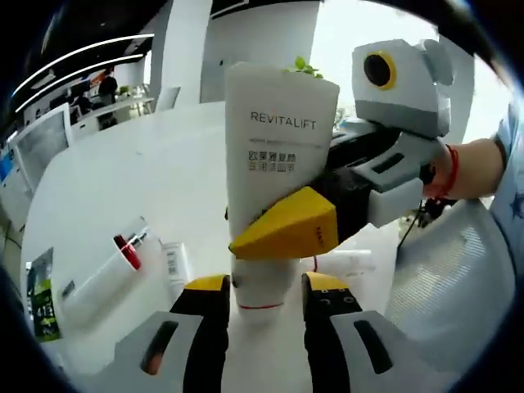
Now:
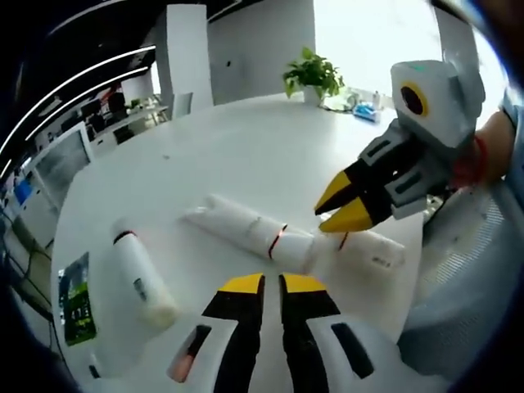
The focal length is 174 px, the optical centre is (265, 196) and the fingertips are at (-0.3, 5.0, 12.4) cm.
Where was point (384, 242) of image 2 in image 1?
[359, 257]
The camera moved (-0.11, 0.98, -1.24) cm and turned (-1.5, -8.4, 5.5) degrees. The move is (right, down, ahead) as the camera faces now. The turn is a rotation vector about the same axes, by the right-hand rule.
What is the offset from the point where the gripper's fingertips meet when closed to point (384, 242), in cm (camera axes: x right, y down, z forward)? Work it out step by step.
In image 1: (359, 257)
Lens distortion: too large to triangulate
Estimated depth ≈ 16.1 cm
Right of the camera ≈ 13.8 cm
Down from the camera ≈ 5.4 cm
From the fingertips = (right, down, depth) − fingertips = (13.8, 5.4, 16.1) − (-0.3, 5.0, 12.4) = (14.1, 0.4, 3.7) cm
Would closing now pinch that exact spot? no
